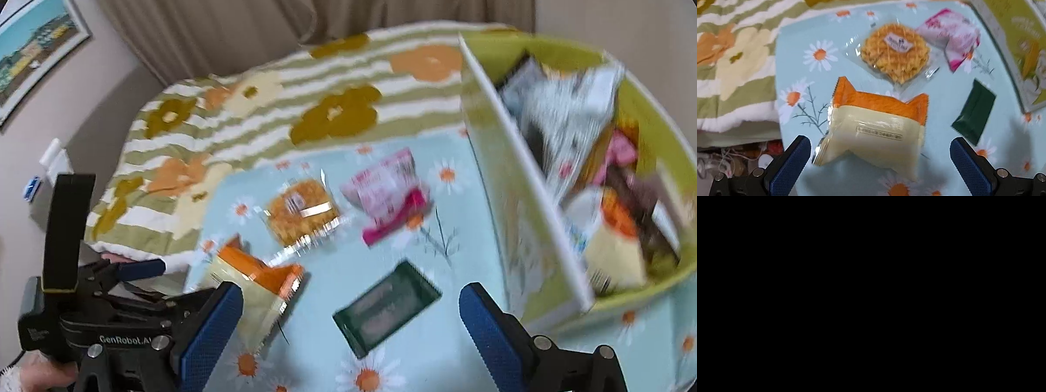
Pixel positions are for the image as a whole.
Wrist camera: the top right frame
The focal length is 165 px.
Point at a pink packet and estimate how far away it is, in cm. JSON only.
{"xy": [953, 38], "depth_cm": 21.5}
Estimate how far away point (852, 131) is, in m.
0.148
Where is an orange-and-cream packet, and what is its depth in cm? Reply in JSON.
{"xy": [878, 124], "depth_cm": 15.2}
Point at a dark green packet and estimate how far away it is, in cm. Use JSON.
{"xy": [974, 111], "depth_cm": 21.5}
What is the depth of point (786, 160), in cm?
7.4
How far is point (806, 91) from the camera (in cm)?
20.6
